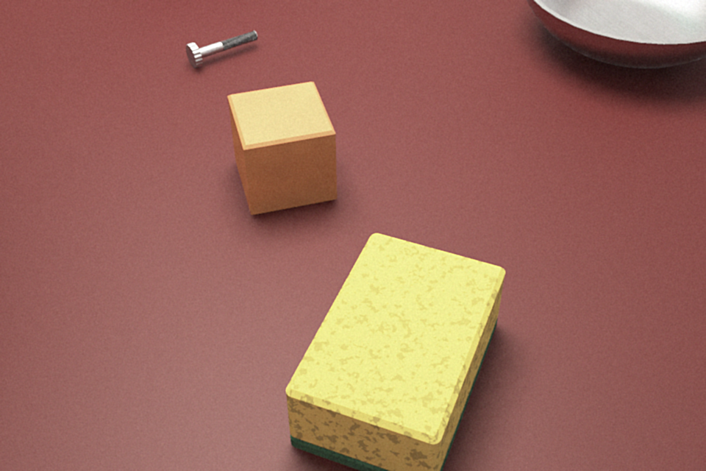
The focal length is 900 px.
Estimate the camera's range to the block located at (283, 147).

42 centimeters.

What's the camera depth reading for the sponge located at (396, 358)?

33 centimeters.

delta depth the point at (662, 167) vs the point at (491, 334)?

9 centimeters.

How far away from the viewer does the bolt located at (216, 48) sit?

53 centimeters.

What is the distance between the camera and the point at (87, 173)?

46 centimeters.

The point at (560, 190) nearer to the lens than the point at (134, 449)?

No.

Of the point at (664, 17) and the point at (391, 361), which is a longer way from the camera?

The point at (664, 17).

